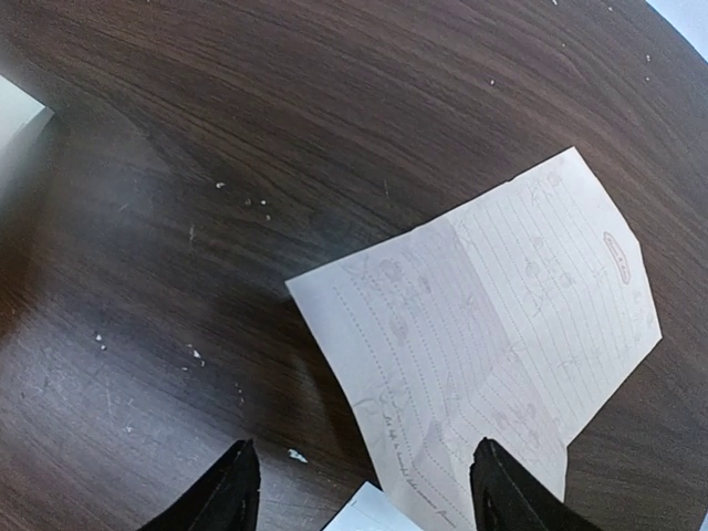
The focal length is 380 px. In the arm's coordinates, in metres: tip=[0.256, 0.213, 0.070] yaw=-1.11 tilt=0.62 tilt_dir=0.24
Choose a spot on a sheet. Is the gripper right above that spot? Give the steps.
Sheet: pixel (495, 321)
Spot straight below the gripper: (343, 418)
Offset right in the image ≈ 0.074 m
Offset up in the image ≈ 0.040 m
Image right, in the arm's axes = (cos(yaw), sin(yaw)) = (cos(-1.11), sin(-1.11)) = (0.445, -0.896)
Image up, in the arm's axes = (-sin(yaw), cos(yaw)) = (0.896, 0.445)
Move = offset right × image right + offset up × image up = 0.074 × (0.445, -0.896) + 0.040 × (0.896, 0.445) = (0.069, -0.049) m
Goal = tip + move = (0.256, 0.213) + (0.069, -0.049) = (0.325, 0.164) m
Distance to move = √(0.069² + (-0.049)²) = 0.085 m
Lined up (within 0.02 m)? 0.085 ≥ 0.02, so no
